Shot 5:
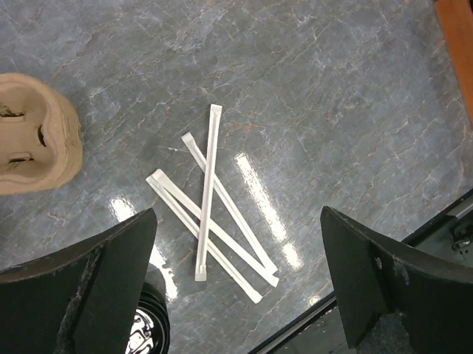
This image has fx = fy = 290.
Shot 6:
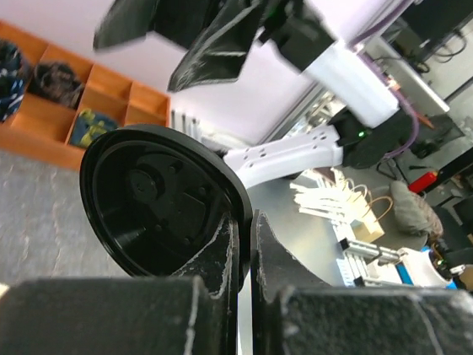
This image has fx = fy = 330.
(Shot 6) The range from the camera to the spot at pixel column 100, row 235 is 0.175 m.
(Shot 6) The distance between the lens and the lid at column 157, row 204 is 0.168 m.
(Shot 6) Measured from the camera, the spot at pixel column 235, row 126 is 0.909 m away.
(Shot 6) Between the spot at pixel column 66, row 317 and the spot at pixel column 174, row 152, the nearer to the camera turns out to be the spot at pixel column 66, row 317.
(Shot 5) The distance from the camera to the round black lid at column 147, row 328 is 0.329 m.
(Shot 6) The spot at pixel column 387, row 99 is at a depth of 0.465 m.
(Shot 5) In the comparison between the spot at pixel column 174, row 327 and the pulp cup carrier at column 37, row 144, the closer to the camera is the pulp cup carrier at column 37, row 144.
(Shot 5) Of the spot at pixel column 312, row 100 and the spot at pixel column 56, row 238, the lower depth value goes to the spot at pixel column 56, row 238.
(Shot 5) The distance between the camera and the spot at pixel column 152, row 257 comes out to 0.388 m.
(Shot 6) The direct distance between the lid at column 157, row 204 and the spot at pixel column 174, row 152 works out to 0.040 m.
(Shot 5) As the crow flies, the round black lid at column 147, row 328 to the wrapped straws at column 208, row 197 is 0.172 m.
